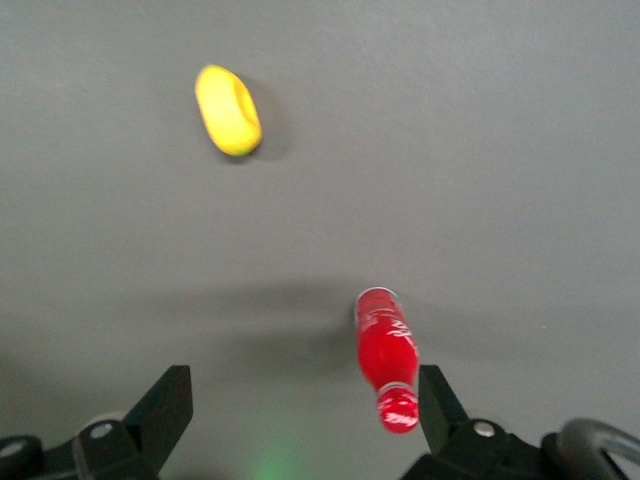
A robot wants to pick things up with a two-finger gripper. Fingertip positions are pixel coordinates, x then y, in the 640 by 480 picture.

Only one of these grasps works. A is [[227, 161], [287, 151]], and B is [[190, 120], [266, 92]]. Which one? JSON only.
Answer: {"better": "B", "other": "slips"}

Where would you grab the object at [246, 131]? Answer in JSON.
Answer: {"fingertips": [[200, 123], [261, 103]]}

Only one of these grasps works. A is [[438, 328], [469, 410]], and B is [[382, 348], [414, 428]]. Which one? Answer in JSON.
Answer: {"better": "B", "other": "misses"}

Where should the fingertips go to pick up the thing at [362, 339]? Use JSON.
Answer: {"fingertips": [[352, 393], [425, 368]]}

